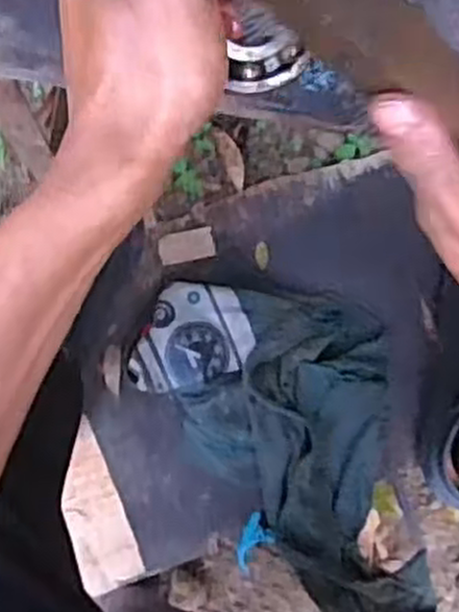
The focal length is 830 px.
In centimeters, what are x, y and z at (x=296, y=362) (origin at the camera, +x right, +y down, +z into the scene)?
(6.5, 5.3, 84.0)

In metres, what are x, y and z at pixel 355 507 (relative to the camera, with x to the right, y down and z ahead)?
(0.119, 0.190, 0.833)

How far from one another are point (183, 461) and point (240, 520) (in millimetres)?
81

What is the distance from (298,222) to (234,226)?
66 mm

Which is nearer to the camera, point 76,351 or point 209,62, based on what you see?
point 209,62

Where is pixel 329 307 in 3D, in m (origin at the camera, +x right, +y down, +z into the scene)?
(0.099, -0.001, 0.850)

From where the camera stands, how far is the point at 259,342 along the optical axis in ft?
2.747

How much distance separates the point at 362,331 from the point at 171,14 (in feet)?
2.000

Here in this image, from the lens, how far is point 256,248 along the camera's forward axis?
852 millimetres

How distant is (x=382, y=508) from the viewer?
854 millimetres

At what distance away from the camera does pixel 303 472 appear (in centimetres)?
82.4

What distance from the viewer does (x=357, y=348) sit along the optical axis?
2.768ft

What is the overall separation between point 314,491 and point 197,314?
203 mm

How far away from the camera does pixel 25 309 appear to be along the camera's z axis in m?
0.287

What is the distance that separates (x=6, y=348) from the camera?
0.291m

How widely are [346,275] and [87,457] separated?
12.41 inches

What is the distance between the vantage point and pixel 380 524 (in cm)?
85.4

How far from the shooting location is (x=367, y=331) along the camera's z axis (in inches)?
33.27

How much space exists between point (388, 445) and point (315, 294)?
16.3 centimetres
